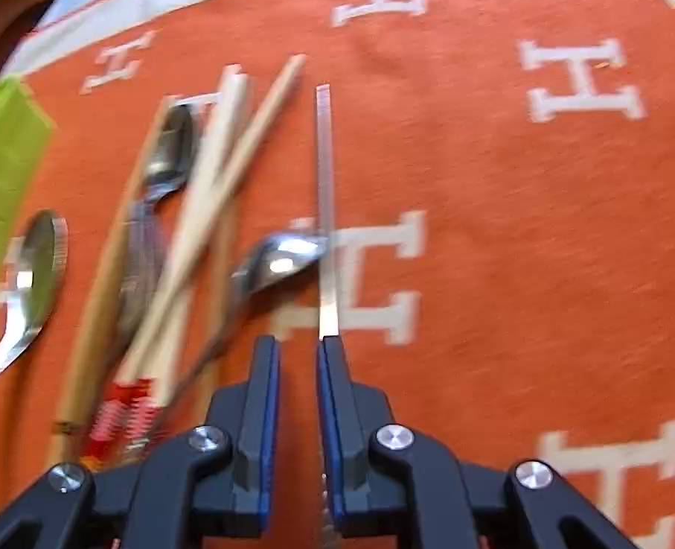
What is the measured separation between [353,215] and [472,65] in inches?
3.22

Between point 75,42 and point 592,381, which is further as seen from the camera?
point 75,42

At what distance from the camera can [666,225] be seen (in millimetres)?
122

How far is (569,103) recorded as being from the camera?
147 millimetres

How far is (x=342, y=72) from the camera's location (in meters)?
0.184

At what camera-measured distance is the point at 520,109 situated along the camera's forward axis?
0.501ft

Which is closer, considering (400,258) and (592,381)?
(592,381)

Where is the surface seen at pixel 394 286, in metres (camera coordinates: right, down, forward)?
(0.018, 0.004, 0.144)

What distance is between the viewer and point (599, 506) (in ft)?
0.330

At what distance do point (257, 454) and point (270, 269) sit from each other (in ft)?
0.264

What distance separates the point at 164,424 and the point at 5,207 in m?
0.173

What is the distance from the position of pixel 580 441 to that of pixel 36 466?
0.677 feet

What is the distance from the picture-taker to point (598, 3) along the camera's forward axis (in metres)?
0.159

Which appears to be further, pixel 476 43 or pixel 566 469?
pixel 476 43

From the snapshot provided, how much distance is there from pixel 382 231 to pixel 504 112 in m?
0.066

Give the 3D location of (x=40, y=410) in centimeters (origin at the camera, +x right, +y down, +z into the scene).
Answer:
(-12.9, 6.4, 16.5)

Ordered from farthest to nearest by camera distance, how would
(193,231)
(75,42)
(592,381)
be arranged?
(75,42)
(193,231)
(592,381)

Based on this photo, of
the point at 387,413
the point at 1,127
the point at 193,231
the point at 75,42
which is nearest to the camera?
the point at 387,413

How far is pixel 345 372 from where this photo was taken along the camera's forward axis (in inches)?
4.16

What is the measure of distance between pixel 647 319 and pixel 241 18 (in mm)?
242

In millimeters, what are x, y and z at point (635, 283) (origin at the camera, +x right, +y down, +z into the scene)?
(93, 5, 120)

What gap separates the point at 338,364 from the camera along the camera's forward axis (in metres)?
0.109

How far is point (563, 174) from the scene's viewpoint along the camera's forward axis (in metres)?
0.139
